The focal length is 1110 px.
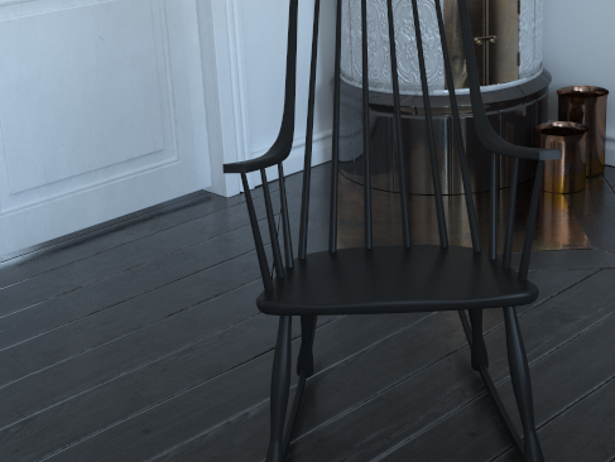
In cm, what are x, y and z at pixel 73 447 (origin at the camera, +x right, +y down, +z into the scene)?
(-49, 45, 235)

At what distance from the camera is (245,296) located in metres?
3.01

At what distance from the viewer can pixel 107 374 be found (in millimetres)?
2643

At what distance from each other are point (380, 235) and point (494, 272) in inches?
47.8

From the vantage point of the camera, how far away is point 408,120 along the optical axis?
3610mm

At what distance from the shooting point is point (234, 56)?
3.65m

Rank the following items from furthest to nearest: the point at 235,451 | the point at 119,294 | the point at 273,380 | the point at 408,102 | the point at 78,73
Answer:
the point at 408,102 > the point at 78,73 > the point at 119,294 > the point at 235,451 > the point at 273,380

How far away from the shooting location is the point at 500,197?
3624 mm

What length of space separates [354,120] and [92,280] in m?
1.10

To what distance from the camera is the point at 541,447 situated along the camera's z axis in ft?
7.40

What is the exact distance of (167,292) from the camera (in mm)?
3066

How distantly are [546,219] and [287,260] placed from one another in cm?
138

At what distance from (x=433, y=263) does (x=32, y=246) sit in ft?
5.29

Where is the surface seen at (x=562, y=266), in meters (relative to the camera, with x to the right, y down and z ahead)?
(0.71, 0.10, 3.08)

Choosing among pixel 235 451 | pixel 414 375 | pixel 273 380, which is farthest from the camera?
pixel 414 375

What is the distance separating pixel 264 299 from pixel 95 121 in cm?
158

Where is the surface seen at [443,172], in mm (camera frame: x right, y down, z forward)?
(448, -194, 3645)

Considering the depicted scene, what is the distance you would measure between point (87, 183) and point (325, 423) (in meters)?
1.42

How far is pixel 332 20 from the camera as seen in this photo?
3.97m

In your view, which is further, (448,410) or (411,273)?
(448,410)

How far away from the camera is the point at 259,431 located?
237cm

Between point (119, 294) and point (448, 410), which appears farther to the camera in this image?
point (119, 294)
